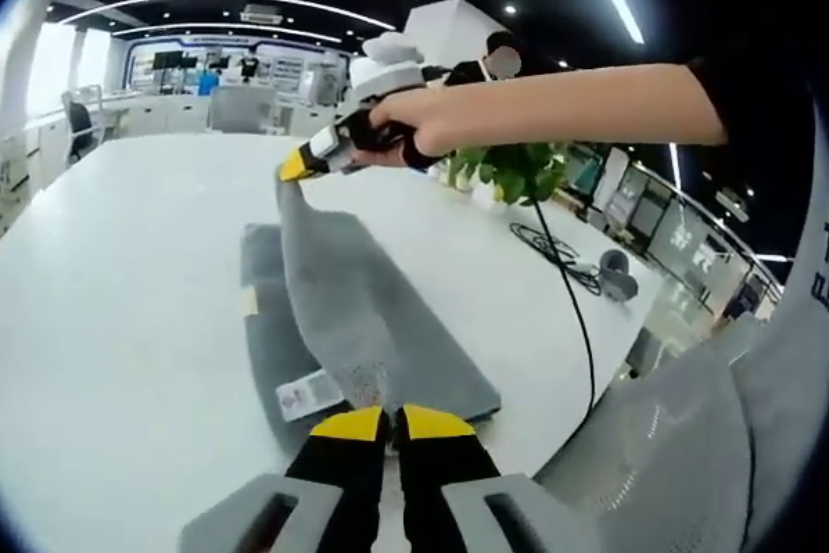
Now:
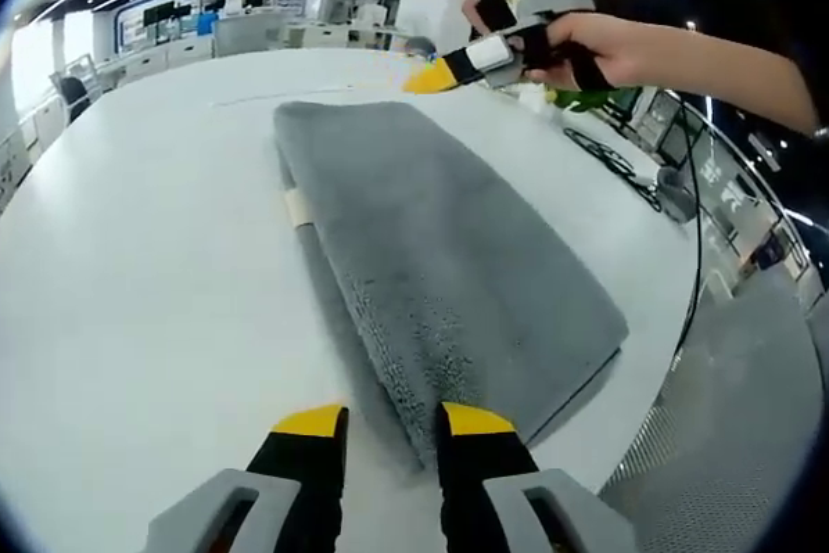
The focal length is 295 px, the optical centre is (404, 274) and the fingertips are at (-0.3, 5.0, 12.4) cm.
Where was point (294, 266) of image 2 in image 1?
[243, 349]
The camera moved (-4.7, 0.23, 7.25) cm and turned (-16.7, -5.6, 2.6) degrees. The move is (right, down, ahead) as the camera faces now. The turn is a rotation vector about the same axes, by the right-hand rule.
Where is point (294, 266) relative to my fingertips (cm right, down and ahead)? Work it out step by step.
In image 1: (243, 349)
Lens distortion: too large to triangulate
Depth ≈ 16.8 cm
Right of the camera ≈ -6.6 cm
Down from the camera ≈ -0.4 cm
From the fingertips = (right, down, depth) − fingertips = (-6.6, -0.4, 16.8) − (-0.3, 5.0, 12.4) = (-6.3, -5.4, 4.4) cm
Would closing now pinch that exact spot? no
